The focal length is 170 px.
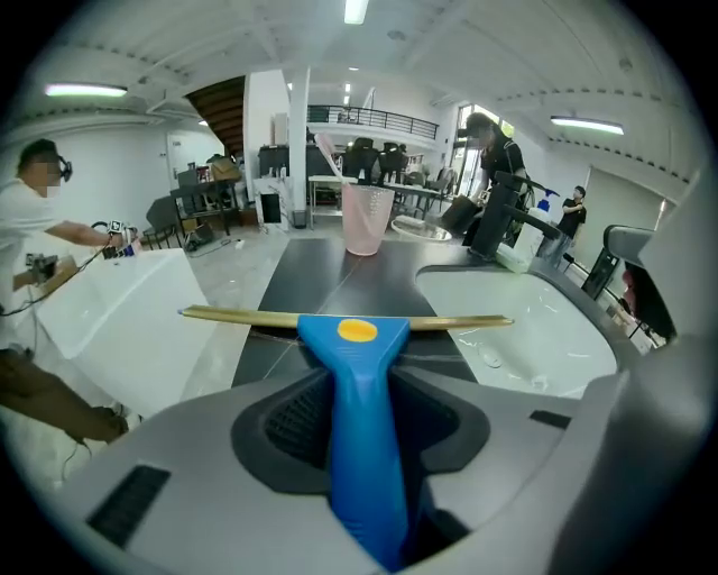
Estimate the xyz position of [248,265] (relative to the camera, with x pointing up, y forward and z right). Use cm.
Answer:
(22.5, 182.4, -130.7)

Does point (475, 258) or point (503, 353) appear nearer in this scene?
point (503, 353)

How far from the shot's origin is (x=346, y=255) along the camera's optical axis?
29.5 centimetres

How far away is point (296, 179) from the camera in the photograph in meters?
2.540

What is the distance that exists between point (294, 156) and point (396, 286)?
3.171m

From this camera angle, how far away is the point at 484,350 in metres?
0.162

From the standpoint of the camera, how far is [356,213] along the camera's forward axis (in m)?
0.248

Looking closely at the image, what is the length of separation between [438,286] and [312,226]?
9.620 feet

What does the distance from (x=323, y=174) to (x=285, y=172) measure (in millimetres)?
745

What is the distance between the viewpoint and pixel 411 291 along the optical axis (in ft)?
0.756

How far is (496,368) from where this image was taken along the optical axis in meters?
0.140

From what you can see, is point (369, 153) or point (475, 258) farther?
point (369, 153)

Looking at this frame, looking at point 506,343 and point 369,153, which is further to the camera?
point 369,153

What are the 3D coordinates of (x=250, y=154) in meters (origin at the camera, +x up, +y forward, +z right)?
(2.398, 2.373, -1.976)

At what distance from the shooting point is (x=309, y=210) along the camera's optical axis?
299.4 centimetres

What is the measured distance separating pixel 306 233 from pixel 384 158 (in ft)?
6.596

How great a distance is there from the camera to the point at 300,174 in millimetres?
2515
